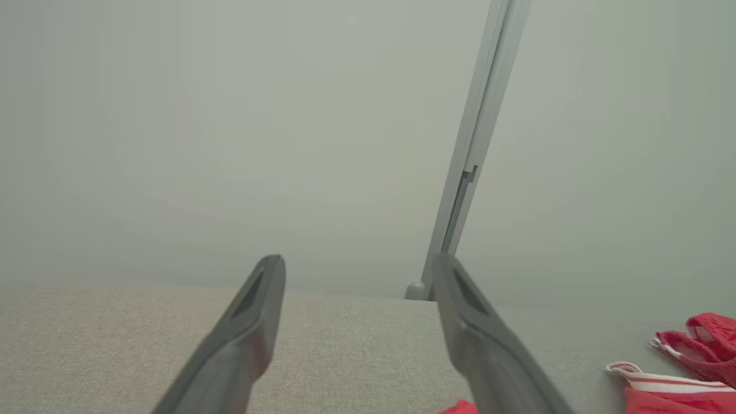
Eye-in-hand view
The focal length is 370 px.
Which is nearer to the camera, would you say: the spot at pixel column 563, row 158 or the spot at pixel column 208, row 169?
the spot at pixel column 208, row 169
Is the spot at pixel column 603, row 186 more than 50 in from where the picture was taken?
nope
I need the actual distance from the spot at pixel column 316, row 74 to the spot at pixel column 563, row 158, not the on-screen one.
20.1 in
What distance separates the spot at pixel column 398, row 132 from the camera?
26.8 in
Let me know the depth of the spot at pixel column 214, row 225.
27.0 in
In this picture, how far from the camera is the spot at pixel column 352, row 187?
27.7 in
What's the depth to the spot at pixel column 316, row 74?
24.5 in
